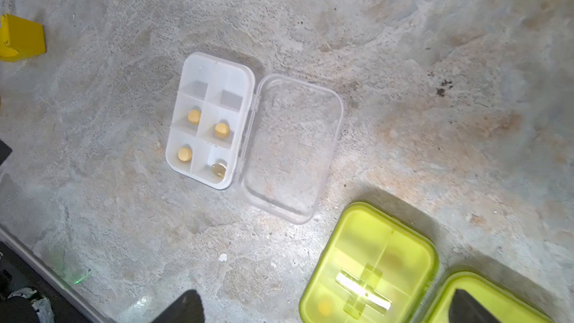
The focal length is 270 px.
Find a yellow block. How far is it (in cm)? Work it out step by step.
Position in the image: (10, 43)
Edge pixels: (4, 14), (10, 61)
Span in the image = √((10 - 4)² + (61 - 14)²) = 47 px
Actual span ≈ 4.8 cm
Depth = focal length · actual span / span in the image = 270 · 4.8 / 47 = 27.6 cm
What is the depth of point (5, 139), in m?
0.317
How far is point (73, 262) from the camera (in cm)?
29.4
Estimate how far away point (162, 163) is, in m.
0.258
